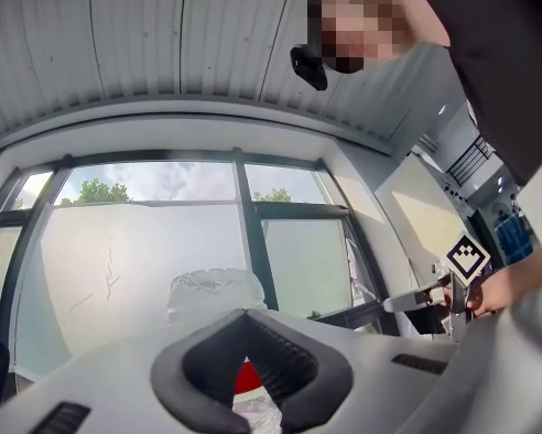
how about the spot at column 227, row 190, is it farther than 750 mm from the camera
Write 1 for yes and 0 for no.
1
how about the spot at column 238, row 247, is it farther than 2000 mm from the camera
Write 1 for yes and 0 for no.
0
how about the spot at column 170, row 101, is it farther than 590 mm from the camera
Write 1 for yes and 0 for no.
1
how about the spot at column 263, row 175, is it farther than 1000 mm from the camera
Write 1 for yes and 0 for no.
1
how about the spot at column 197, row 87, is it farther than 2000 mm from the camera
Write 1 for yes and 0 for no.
0
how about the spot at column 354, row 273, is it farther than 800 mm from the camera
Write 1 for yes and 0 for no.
1
